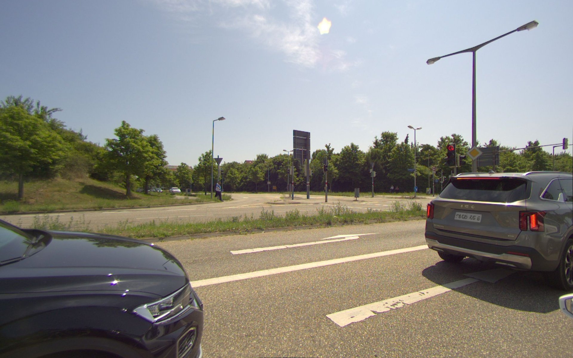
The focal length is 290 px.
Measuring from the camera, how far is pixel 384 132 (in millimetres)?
67092

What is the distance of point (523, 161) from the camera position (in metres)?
58.7

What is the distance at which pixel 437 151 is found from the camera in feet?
204

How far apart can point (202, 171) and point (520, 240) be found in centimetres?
4183

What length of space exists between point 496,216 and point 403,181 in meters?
56.1

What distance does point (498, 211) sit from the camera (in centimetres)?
422

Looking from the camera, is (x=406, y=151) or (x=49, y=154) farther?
(x=406, y=151)

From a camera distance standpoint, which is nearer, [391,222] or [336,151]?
[391,222]

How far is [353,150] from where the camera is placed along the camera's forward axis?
61.7m

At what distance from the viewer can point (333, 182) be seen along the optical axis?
218 feet

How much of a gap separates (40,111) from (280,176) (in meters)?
54.7

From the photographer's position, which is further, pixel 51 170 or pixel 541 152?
pixel 541 152

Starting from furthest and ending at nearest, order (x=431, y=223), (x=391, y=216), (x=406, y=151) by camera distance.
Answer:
(x=406, y=151) → (x=391, y=216) → (x=431, y=223)

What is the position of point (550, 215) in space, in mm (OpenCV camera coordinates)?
(3765, 473, 4228)

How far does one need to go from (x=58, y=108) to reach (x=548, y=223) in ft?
138

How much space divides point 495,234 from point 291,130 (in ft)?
85.3

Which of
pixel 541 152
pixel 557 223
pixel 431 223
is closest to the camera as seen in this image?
pixel 557 223

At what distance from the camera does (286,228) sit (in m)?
9.07

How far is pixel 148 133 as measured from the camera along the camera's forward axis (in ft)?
128

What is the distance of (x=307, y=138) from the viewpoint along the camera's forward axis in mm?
30505

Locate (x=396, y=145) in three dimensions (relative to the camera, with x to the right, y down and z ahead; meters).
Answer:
(21.28, -6.81, 58.03)

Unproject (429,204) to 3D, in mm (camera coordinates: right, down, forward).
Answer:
(2527, 407, 5263)

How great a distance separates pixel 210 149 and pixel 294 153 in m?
18.0
